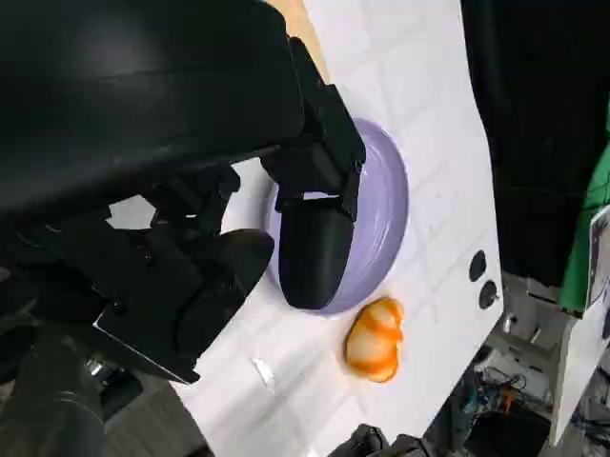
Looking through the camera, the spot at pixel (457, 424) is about 140.6 cm away.
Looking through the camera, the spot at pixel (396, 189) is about 42.6 cm away.
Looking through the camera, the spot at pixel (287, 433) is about 41.4 cm away.
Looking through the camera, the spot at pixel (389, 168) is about 41.6 cm away.
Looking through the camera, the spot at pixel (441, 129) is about 49.8 cm away.
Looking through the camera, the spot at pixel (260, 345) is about 36.2 cm away.
